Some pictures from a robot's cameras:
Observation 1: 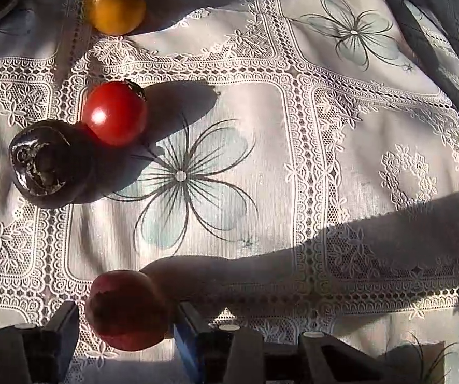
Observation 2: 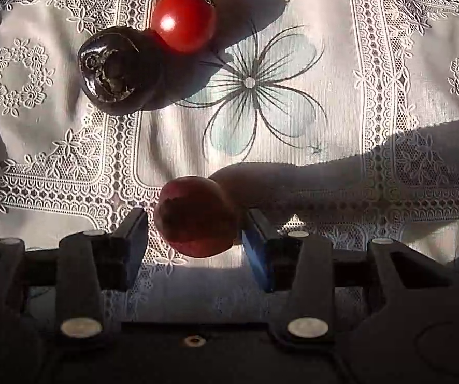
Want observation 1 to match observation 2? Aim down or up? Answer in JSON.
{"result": "down"}

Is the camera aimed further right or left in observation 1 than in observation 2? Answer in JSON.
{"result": "right"}

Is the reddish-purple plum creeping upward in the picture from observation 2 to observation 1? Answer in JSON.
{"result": "no"}

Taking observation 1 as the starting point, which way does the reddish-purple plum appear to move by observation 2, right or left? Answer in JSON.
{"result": "right"}

